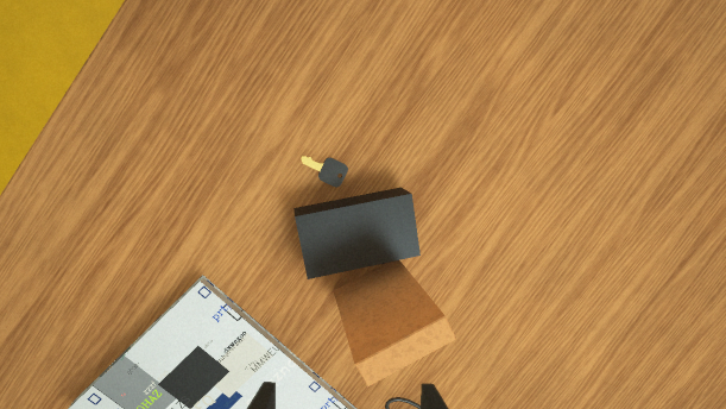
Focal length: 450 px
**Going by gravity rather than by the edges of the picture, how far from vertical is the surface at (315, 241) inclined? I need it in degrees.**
90

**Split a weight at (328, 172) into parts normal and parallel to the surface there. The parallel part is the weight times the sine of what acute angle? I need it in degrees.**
0

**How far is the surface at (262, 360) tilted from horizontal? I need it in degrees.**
0

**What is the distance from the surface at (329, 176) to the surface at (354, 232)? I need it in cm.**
5.3

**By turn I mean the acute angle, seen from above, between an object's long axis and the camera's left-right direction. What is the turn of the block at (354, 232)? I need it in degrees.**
9

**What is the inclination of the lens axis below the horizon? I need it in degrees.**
75

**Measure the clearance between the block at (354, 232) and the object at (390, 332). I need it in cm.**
0.9

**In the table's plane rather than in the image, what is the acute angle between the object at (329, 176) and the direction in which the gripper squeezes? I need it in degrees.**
26

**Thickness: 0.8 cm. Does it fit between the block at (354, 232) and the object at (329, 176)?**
Yes

